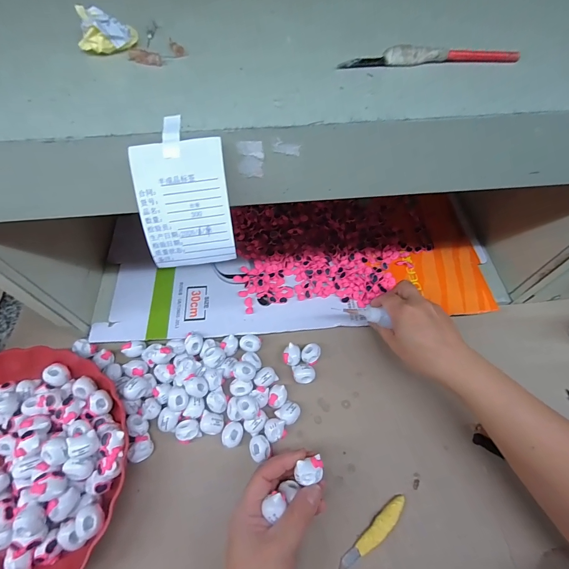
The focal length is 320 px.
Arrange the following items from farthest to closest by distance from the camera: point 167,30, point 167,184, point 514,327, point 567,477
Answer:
point 514,327
point 567,477
point 167,30
point 167,184

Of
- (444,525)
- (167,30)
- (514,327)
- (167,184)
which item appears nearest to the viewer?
(167,184)

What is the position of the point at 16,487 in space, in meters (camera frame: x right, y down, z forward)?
(-0.260, 0.197, 0.311)

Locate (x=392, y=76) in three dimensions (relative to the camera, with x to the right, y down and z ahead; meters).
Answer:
(0.072, -0.138, 0.213)

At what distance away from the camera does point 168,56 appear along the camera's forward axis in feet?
0.721

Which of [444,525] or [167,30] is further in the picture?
[444,525]

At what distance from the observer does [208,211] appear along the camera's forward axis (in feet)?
0.627

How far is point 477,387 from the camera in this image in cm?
29.9

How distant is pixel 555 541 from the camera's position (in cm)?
30.7

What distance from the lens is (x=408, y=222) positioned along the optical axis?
1.621 ft

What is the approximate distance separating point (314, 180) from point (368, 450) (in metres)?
0.293

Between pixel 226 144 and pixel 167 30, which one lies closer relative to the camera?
pixel 226 144

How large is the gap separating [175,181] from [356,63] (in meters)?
0.145

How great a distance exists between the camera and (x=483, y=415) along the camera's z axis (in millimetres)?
298

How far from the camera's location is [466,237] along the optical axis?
18.75 inches

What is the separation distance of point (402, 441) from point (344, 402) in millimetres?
72

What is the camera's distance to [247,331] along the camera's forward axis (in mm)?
405

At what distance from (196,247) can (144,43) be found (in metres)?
0.158

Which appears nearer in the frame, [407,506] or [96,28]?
[96,28]

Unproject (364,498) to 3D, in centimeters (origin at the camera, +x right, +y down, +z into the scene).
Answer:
(8.2, 21.9, 32.8)

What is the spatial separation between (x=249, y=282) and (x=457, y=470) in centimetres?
32.3

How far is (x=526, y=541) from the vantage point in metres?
0.314

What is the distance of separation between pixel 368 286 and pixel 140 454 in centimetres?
32.8
